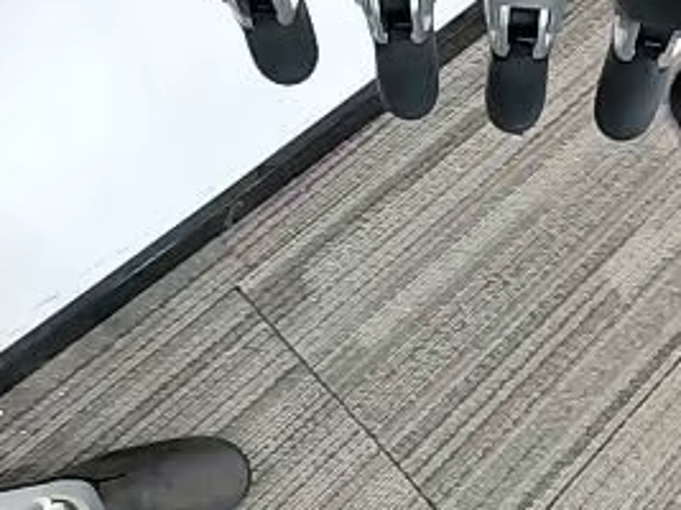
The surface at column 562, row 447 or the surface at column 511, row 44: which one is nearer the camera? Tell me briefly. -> The surface at column 511, row 44, by the look of it.
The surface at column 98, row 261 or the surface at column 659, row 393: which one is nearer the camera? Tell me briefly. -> The surface at column 98, row 261, by the look of it.
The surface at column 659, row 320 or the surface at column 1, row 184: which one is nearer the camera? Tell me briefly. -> The surface at column 1, row 184, by the look of it.
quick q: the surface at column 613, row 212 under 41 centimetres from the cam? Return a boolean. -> false
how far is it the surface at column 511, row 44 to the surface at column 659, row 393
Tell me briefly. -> Best guess: 58 centimetres.
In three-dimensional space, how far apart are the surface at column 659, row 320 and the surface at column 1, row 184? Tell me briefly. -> ~53 centimetres
